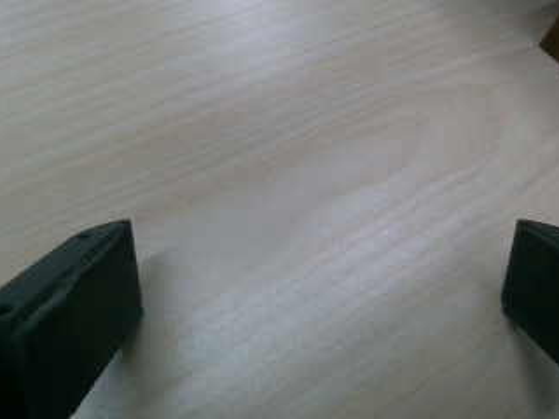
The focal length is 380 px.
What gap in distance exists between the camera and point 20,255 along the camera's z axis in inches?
4.15

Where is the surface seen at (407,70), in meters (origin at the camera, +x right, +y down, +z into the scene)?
(0.046, -0.050, 0.135)

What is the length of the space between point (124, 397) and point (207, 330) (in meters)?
0.024

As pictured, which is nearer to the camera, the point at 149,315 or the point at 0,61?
the point at 149,315

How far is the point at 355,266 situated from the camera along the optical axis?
10.3 centimetres

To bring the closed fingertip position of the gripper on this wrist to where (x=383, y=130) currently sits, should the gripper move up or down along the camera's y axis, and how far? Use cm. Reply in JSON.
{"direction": "up", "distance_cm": 3.4}

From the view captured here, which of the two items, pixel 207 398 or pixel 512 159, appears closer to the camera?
pixel 207 398

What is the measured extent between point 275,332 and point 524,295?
0.188 feet

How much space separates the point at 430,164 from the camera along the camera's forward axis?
0.117 m

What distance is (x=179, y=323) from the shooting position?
97 mm

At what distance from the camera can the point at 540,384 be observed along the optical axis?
0.294 feet

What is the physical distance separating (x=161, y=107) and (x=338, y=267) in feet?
0.261

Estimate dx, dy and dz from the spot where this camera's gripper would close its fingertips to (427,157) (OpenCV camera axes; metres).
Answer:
(0.036, -0.024, 0.005)

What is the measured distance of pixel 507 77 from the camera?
0.133 metres

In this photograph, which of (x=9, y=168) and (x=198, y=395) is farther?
(x=9, y=168)

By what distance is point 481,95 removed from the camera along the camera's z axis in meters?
0.130

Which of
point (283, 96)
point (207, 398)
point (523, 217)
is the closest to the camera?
point (207, 398)

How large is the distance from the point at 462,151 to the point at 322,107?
0.047 m

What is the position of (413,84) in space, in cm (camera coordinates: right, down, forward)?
(4.7, -4.4, 13.2)

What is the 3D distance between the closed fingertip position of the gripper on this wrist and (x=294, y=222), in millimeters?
9

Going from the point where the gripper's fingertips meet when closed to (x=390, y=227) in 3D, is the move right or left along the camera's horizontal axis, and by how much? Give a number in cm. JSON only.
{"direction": "right", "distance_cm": 2.1}

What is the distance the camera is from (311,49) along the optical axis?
140 millimetres

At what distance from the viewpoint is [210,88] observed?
5.20 inches

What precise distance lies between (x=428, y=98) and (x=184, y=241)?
3.70 inches

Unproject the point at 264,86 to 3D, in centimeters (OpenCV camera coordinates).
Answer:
(-0.5, -4.3, 13.3)

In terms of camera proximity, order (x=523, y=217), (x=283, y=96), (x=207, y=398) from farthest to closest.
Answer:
(x=283, y=96) → (x=523, y=217) → (x=207, y=398)
